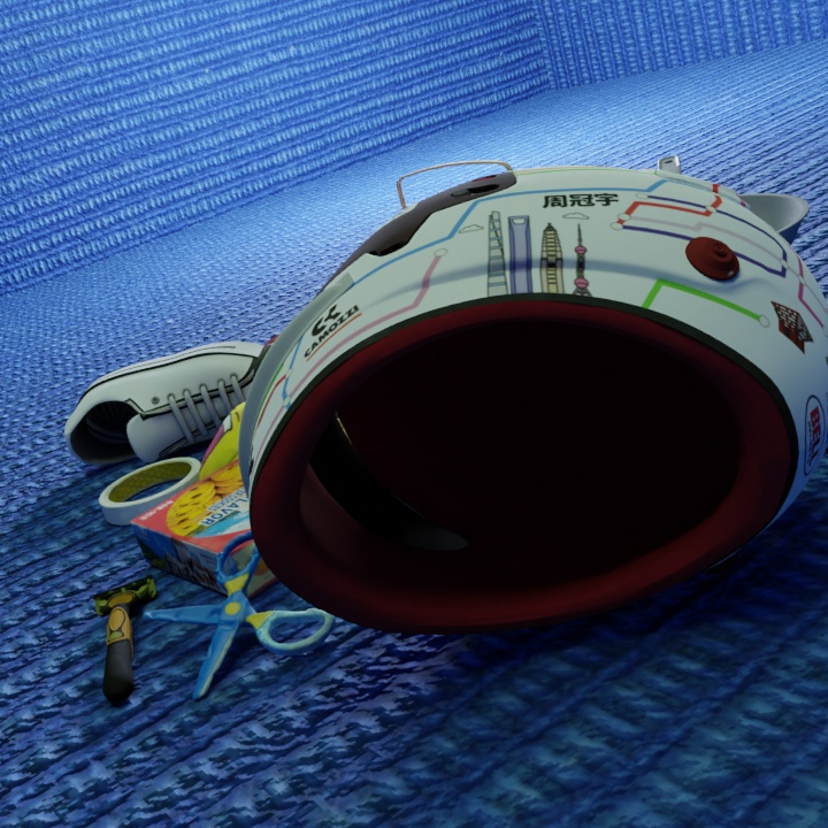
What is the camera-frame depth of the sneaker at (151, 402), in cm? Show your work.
Edge pixels: (65, 434), (254, 370)
Physical size parallel to the image plane: about 19.4 cm
Size in pixels = sqrt((254 - 65)^2 + (434 - 370)^2) = 200 px
Focal length: about 1060 px
Depth = focal length * physical size / size in pixels = 1060 * 19.4 / 200 = 102.8 cm
